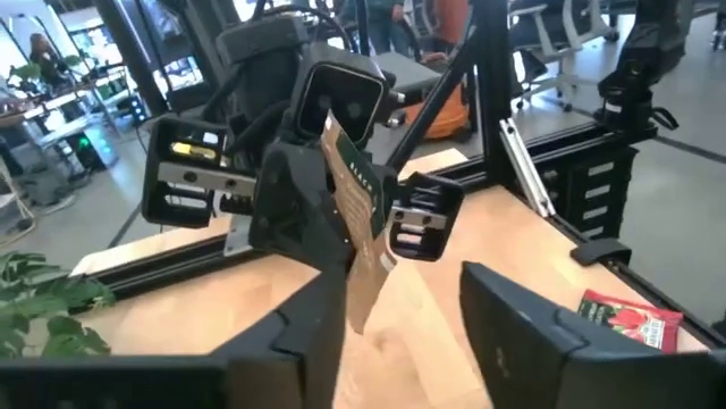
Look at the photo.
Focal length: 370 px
Operator: From the surface at column 346, row 116, how far is the dark green tea sachet at column 357, row 205? Tell me briefly.
Robot: Around 10.6 centimeters, point to point.
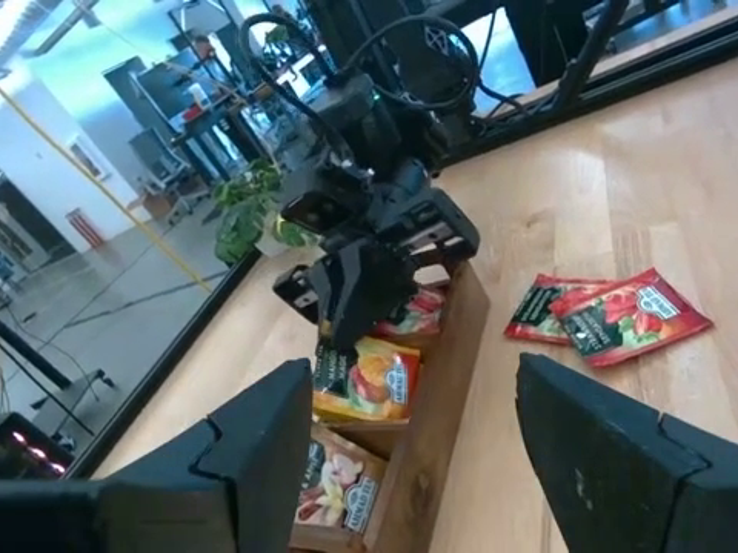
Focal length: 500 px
Operator: From the surface at column 82, row 390, how far is the orange sachet at column 363, row 386? Tell me briefly.
Robot: Around 308.3 centimeters, point to point.
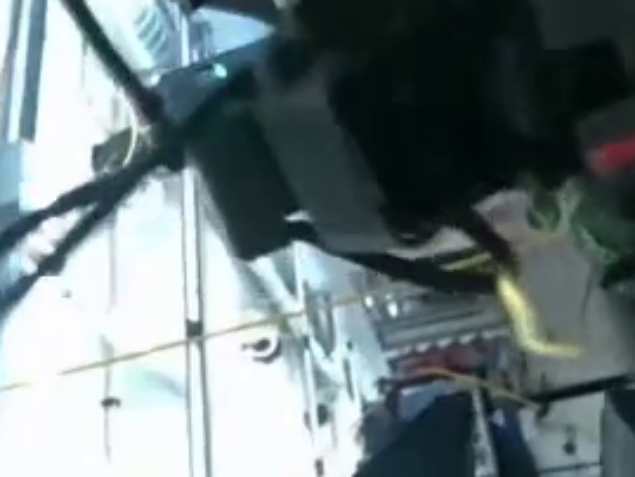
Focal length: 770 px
Operator: From the surface at column 220, row 456, how far is the surface at column 24, row 107? Tell me briefly.
Robot: Around 201.5 centimeters, point to point.
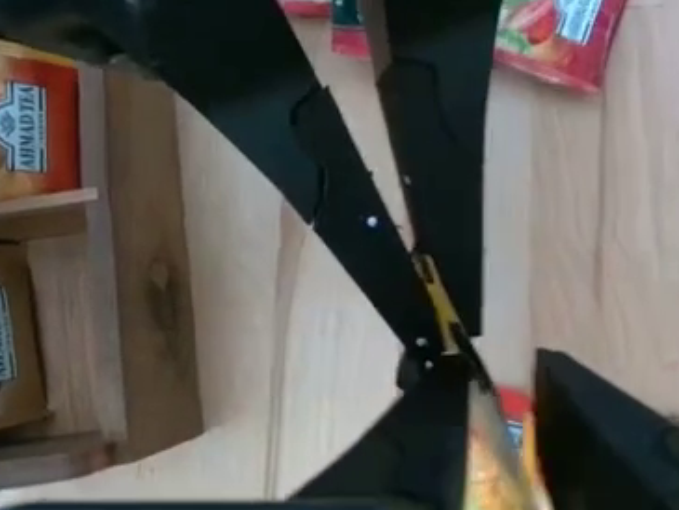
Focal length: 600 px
Operator: From the surface at column 34, row 477, how far is the surface at column 573, row 496? Tell me briefly.
Robot: Around 17.2 centimeters, point to point.
